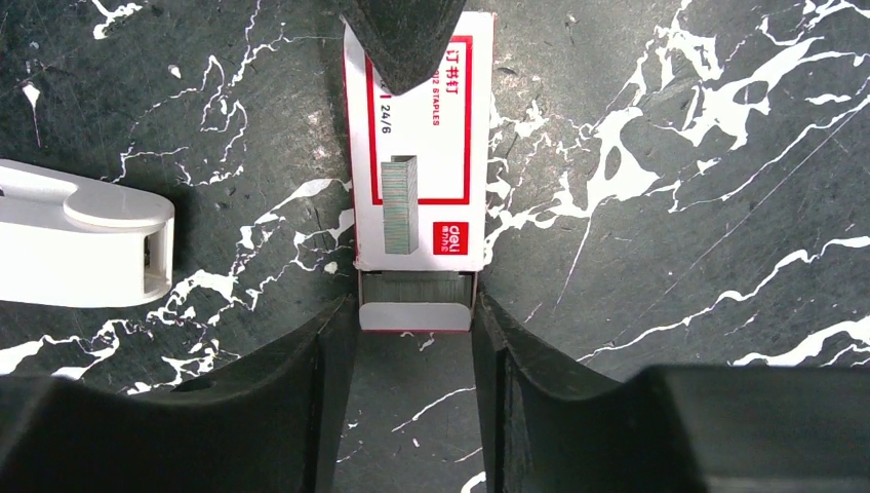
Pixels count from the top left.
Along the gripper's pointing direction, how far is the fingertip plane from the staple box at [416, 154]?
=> Around 16 mm
